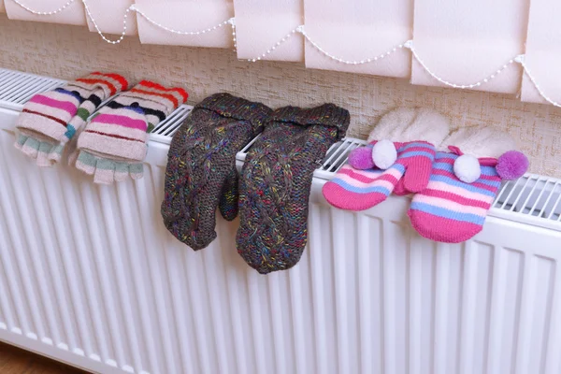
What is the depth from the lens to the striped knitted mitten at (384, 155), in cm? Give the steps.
Opposite edges: (439, 113), (351, 210)
Physical size across the line of sight ≈ 16.4 cm
Size in pixels = √((439 − 351)² + (210 − 113)²) = 131 px
Focal length ≈ 790 px
Depth = focal length × physical size ÷ size in pixels = 790 × 16.4 ÷ 131 = 98.9 cm
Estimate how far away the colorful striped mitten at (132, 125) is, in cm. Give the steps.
Opposite edges: (154, 81), (95, 182)
Physical size across the line of sight ≈ 16.9 cm
Size in pixels = √((154 − 95)² + (182 − 81)²) = 117 px
Depth = focal length × physical size ÷ size in pixels = 790 × 16.9 ÷ 117 = 114.1 cm
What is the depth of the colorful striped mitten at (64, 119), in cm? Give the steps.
Opposite edges: (118, 74), (36, 161)
Physical size across the line of sight ≈ 18.1 cm
Size in pixels = √((118 − 36)² + (161 − 74)²) = 120 px
Depth = focal length × physical size ÷ size in pixels = 790 × 18.1 ÷ 120 = 119.2 cm
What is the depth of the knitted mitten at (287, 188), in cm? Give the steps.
Opposite edges: (321, 104), (260, 273)
Physical size across the line of sight ≈ 23.0 cm
Size in pixels = √((321 − 260)² + (273 − 104)²) = 180 px
Depth = focal length × physical size ÷ size in pixels = 790 × 23.0 ÷ 180 = 100.9 cm
